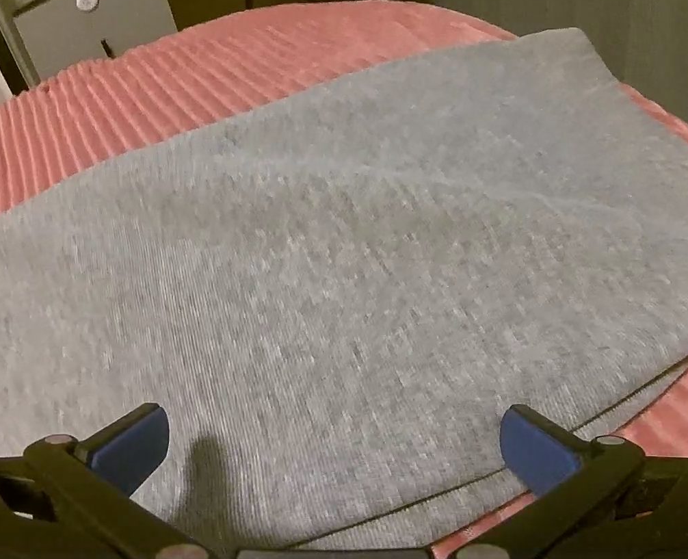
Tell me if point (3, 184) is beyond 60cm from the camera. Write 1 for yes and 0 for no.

0

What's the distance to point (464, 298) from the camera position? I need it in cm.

Looks like 19.5cm.

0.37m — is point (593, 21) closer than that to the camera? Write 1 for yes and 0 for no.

0

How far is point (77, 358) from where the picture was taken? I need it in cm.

20.2cm from the camera.

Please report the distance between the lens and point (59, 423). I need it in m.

0.182m, roughly.

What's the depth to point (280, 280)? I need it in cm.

Approximately 21.4cm.

